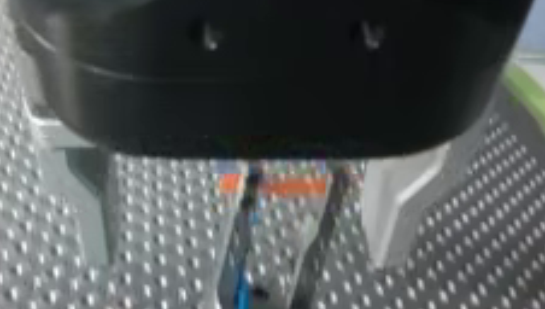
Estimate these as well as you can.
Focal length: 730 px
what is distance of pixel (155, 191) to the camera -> 482mm
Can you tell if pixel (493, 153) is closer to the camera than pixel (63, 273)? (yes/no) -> no
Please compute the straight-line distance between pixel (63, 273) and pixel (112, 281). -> 27mm
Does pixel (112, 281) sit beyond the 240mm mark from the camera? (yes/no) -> yes
